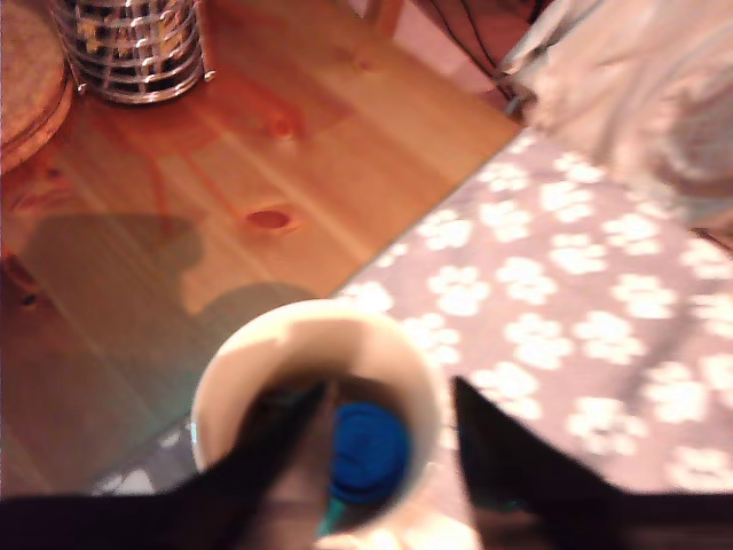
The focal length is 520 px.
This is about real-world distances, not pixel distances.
- Measure the straight-line distance from pixel (x=427, y=237) to pixel (x=251, y=307).
- 4.4 in
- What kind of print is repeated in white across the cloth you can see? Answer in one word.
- Pawprints
- If you measured straight from pixel (x=85, y=146) to the coffee cup at (x=309, y=342) with a ruler, what would you get?
- 9.1 in
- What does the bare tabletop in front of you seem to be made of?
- Knotty wood
- Checking: how far is pixel (x=217, y=180) from my camera right now?
- 12.8 in
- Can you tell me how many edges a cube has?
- Twelve edges
- camera to pixel (x=251, y=307) distance pls
- 10.9 in
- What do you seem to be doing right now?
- Reaching into a cup
